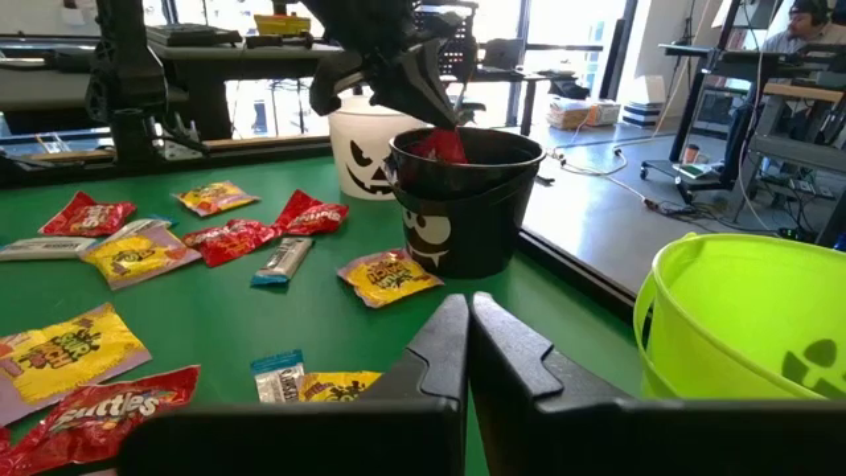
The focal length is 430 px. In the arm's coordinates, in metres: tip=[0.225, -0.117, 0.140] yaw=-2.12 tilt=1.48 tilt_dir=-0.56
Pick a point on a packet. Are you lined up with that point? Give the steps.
Packet: pixel (447, 146)
Spot straight below the gripper: below the picture
Offset right in the picture ≈ 0.006 m
Offset up in the picture ≈ 0.316 m
Picture right, in the arm's axes = (cos(yaw), sin(yaw)) = (cos(-2.12), sin(-2.12)) = (-0.522, -0.853)
Picture up, in the arm's axes = (-sin(yaw), cos(yaw)) = (0.853, -0.522)
Move = offset right · picture right + offset up · picture up = 0.006 · (-0.522, -0.853) + 0.316 · (0.853, -0.522) = (0.266, -0.170) m
Target = tip + move = (0.225, -0.117) + (0.266, -0.170) = (0.491, -0.287) m
Distance to move = √(0.266² + (-0.170)²) = 0.316 m
Lined up (within 0.02 m)? 0.316 ≥ 0.02, so no
